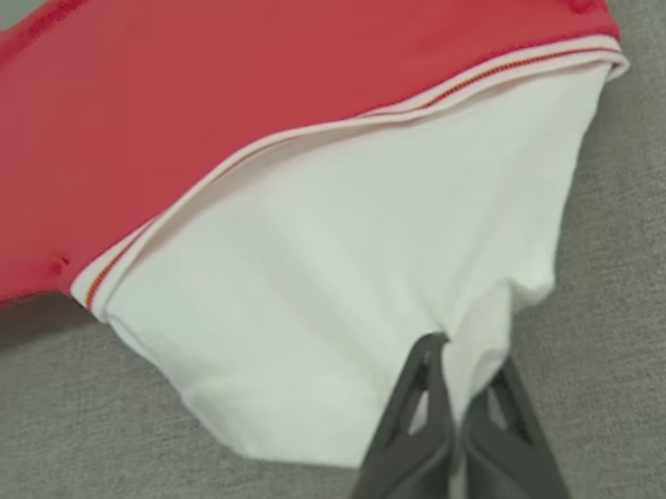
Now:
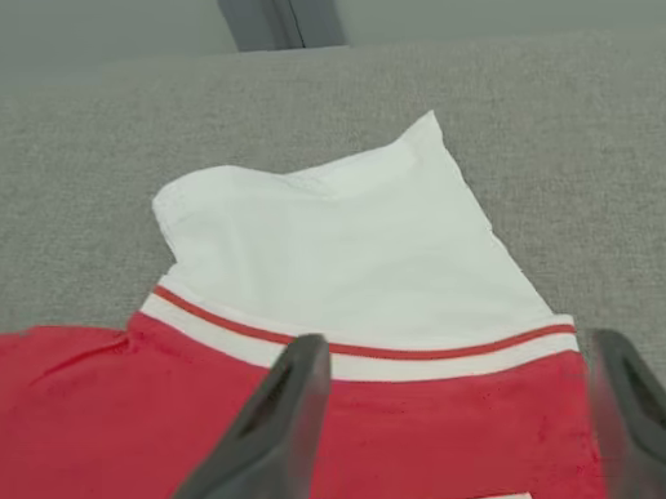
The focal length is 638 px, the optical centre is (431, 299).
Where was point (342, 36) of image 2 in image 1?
out of view
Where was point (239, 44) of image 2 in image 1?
out of view
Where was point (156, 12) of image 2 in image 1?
out of view
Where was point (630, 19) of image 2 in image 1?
out of view
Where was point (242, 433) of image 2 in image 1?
on the gripper
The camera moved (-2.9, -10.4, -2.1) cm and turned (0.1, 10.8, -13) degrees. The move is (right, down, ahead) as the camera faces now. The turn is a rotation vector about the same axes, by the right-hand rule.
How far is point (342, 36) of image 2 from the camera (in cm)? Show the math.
In image 1: out of view, so can't triangulate
Depth ≈ 63.4 cm
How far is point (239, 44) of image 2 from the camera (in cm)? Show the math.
In image 1: out of view, so can't triangulate
Depth ≈ 63.6 cm
